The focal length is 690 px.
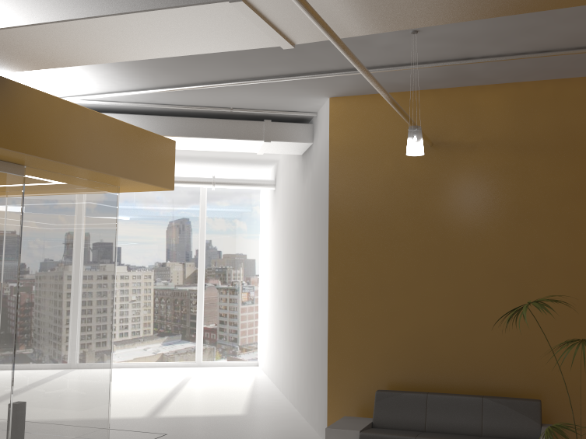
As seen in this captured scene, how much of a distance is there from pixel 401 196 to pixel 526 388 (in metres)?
2.74

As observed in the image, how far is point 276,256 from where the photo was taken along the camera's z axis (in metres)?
14.0

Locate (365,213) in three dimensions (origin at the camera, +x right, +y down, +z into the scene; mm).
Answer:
(935, -81, 8881)

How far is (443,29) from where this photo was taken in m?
6.61

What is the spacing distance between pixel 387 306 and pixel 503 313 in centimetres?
141

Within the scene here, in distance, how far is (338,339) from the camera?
8863 millimetres

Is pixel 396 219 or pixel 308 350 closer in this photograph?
pixel 396 219

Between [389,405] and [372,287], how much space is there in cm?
148

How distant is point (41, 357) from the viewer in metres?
7.86

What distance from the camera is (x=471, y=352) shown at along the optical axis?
27.1 feet

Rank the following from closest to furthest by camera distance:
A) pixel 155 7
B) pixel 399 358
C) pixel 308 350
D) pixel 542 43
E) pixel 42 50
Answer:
pixel 155 7 → pixel 42 50 → pixel 542 43 → pixel 399 358 → pixel 308 350

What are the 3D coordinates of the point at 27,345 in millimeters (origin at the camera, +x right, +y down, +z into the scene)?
(-2888, 1372, 7656)

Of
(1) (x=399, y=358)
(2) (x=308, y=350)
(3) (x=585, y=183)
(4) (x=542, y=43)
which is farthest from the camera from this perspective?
(2) (x=308, y=350)

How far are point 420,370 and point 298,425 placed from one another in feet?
7.75

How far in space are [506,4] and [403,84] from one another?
3.62 meters

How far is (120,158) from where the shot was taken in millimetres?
8453

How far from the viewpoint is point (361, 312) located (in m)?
8.78

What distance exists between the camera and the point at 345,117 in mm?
9093

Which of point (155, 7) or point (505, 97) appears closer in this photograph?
point (155, 7)

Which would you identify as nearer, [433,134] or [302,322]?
[433,134]

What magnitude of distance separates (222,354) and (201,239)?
2799 millimetres

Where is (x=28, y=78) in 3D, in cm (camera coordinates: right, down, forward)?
(-324, -174, 854)

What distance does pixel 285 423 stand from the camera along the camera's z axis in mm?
10036
